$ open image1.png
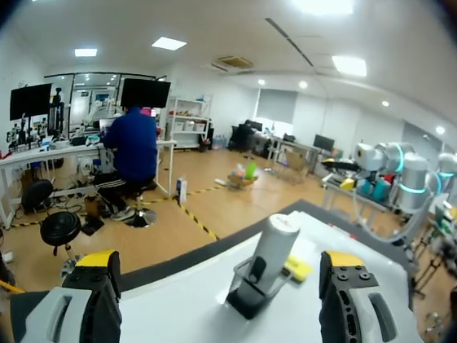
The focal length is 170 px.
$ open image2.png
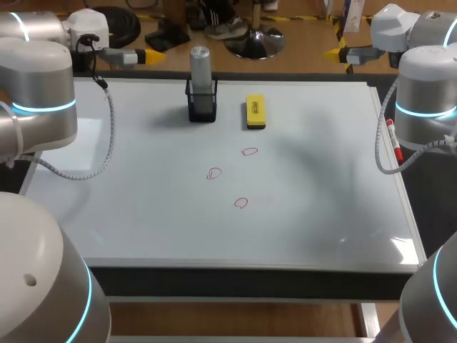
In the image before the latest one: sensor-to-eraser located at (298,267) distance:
0.34 m
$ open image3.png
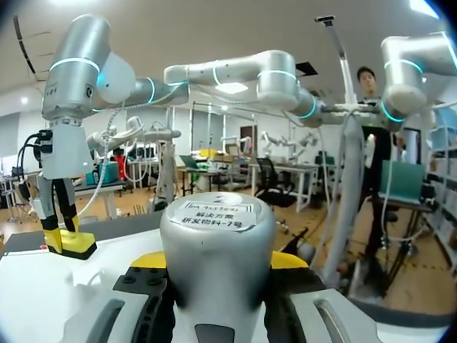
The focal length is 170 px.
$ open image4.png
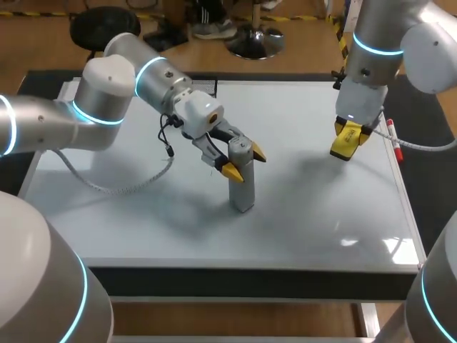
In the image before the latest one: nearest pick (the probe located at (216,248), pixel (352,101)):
the probe located at (216,248)
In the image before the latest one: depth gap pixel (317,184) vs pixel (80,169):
3.75 m
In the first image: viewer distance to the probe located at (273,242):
0.20 m
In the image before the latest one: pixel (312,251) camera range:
1.03 m
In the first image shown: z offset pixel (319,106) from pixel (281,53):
1.76 m
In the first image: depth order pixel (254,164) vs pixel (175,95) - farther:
pixel (175,95)
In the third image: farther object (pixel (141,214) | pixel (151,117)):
pixel (151,117)
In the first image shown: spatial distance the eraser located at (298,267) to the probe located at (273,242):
0.22 m
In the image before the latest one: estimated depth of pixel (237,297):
0.06 m
